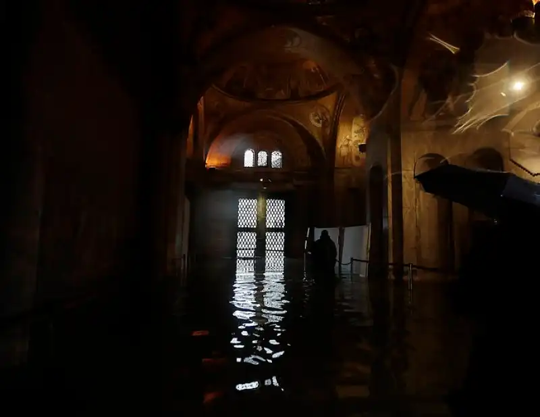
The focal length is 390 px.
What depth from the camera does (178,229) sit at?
1141 centimetres

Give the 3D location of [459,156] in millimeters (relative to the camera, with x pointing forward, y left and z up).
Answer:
(10133, -4977, 1366)

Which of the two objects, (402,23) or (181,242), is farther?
(181,242)

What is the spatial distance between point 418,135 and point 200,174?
477 inches

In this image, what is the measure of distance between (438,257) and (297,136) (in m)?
12.3

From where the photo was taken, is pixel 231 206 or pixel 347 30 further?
pixel 231 206

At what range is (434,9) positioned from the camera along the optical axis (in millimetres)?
9367

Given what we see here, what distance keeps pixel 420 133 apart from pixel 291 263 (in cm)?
912

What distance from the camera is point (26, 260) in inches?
127

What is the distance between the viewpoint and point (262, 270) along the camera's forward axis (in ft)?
45.2

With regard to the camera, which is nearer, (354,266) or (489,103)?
(489,103)

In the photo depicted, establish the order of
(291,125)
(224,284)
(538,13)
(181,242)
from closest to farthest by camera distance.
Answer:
(538,13) < (224,284) < (181,242) < (291,125)

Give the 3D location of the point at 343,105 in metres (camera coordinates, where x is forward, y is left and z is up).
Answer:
(17.34, -3.33, 4.65)

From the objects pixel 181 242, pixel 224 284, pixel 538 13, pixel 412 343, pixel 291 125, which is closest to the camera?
pixel 412 343

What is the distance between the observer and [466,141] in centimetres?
1012

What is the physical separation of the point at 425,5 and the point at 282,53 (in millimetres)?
4276

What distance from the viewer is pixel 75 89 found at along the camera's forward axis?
4793 mm

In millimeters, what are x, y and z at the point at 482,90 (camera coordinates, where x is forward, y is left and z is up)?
(9383, -5184, 2875)

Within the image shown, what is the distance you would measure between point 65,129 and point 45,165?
78 cm

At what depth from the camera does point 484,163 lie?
10.5 metres

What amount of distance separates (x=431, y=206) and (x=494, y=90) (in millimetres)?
3162

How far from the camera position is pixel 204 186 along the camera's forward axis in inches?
807

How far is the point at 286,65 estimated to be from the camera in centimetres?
1727
